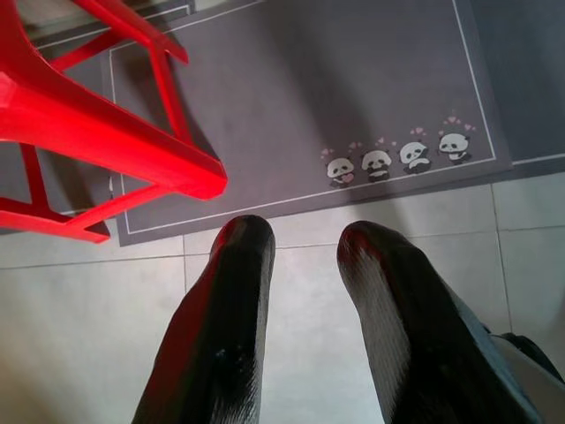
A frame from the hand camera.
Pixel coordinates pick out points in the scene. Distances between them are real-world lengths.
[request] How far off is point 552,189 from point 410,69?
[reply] 0.342 m
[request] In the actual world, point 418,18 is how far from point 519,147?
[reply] 0.320 m
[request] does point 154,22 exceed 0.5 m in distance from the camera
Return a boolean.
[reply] true
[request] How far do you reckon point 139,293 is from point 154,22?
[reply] 0.628 m
